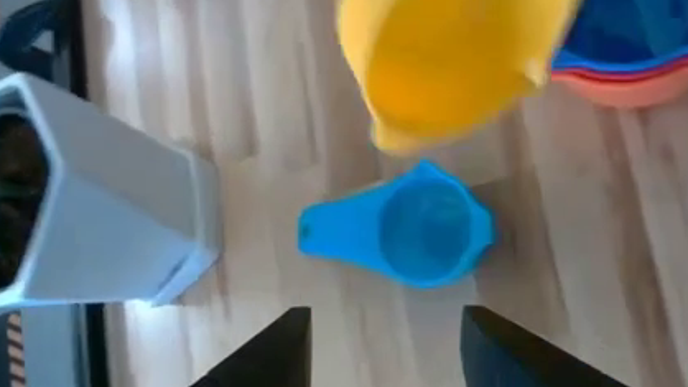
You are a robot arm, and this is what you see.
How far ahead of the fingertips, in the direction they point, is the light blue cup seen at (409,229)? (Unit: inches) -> 7.6
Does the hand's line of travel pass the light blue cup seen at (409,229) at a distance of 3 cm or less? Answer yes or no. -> no
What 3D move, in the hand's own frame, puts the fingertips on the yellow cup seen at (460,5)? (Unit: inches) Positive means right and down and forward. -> [+1.0, -2.6, +3.1]
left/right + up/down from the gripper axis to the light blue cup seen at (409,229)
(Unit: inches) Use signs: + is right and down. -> [+1.0, +1.7]
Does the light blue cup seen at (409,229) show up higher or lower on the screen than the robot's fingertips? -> higher
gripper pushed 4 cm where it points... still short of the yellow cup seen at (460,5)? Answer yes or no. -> yes
